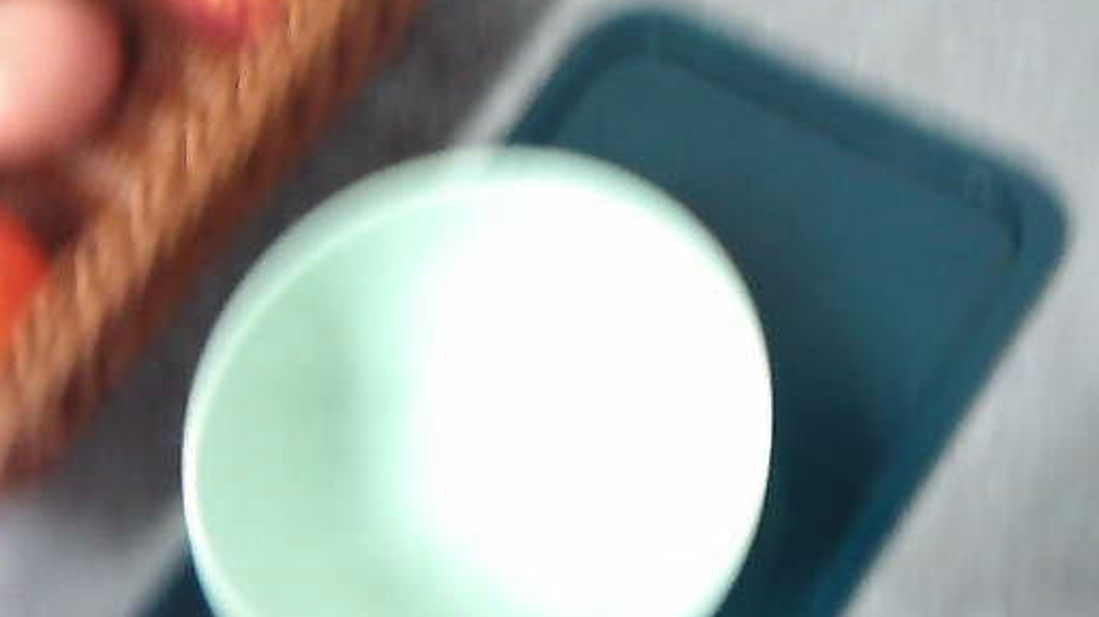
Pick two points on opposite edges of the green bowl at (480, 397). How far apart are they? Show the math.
Physical size ≈ 13.0 cm
Edge pixels: (185, 435), (768, 449)
Size in pixels = √((768 − 185)² + (449 − 435)²) = 583 px
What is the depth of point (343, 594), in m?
0.240
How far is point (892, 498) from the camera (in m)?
0.256
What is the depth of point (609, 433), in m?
0.263
